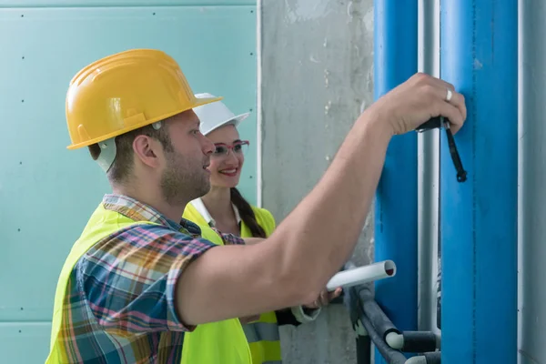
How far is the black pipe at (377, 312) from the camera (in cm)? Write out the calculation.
Edge pixels: (359, 285), (392, 331)
True span ~ 13.1 cm
Span in the image = sqrt((392 - 359)**2 + (331 - 285)**2) = 57 px
Focal length ~ 540 px
Depth = focal length * true span / span in the image = 540 * 13.1 / 57 = 124.1 cm
